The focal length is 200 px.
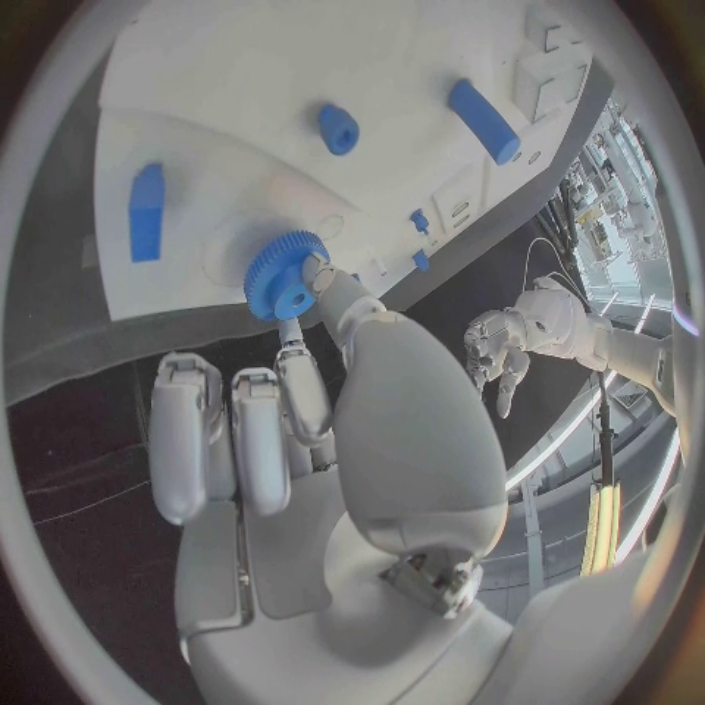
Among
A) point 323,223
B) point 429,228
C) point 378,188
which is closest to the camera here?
point 378,188

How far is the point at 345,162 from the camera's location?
3.21 inches

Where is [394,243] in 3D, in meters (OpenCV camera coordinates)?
(0.058, -0.104, 0.218)

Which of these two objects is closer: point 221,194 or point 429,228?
point 221,194

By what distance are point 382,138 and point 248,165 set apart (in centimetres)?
6.6

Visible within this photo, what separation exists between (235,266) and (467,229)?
36.1 centimetres

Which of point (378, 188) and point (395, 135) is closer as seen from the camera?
point (395, 135)

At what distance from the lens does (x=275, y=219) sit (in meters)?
0.11

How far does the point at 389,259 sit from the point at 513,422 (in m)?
1.18

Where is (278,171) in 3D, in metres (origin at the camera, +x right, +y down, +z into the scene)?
(-0.034, -0.073, 0.081)

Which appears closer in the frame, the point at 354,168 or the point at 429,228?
the point at 354,168

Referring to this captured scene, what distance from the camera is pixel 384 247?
0.22 meters

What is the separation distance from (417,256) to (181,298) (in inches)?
11.61

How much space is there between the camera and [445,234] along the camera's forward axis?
0.831 ft

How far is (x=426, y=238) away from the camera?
0.25 metres

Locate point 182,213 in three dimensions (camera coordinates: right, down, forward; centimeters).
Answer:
(-7.8, -5.3, 6.7)

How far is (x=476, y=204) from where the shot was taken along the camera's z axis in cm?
19.6

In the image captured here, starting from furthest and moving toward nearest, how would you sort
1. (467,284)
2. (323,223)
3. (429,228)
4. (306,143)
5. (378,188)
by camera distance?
(467,284) → (429,228) → (323,223) → (378,188) → (306,143)

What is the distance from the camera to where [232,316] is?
0.18 m

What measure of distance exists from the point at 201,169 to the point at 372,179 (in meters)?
0.09

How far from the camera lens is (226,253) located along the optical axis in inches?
4.23

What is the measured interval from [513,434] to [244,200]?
1.39m

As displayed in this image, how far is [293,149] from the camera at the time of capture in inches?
2.49
